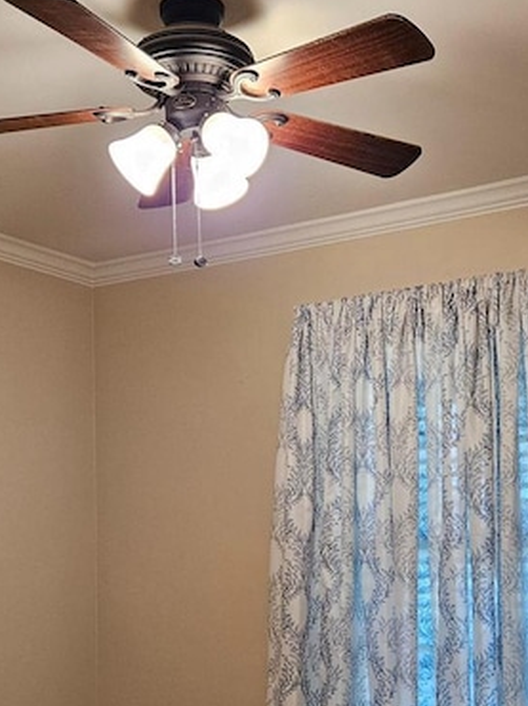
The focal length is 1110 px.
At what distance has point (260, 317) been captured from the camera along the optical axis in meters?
4.11

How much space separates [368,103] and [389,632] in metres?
1.62

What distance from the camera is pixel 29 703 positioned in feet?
12.9

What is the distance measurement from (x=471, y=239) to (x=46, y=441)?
1.73 m

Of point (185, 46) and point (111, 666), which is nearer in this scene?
point (185, 46)

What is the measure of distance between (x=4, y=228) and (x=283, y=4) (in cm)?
179

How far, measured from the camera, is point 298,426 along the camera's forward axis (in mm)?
3833

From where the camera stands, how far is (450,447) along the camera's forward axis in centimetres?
353

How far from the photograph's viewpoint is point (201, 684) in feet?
13.1

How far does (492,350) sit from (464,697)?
1093 mm

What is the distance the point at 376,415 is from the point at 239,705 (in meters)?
1.18

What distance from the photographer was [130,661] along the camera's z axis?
4184 millimetres

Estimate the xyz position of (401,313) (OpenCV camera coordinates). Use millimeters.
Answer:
(454, -122, 3727)

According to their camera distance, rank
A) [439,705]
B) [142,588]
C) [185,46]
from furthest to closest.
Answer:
1. [142,588]
2. [439,705]
3. [185,46]

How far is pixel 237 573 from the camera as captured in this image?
399 centimetres

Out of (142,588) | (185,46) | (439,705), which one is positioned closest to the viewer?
(185,46)

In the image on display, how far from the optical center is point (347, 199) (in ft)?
12.2

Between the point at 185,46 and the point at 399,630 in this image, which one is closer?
the point at 185,46

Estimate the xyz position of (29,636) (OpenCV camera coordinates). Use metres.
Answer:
(-0.87, 1.04, 3.99)

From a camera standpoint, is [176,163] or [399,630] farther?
[399,630]

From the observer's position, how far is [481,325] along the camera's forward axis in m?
3.56

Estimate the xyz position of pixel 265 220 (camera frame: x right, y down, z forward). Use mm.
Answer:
(8, -445, 3951)

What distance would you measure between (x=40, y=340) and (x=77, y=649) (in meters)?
1.19
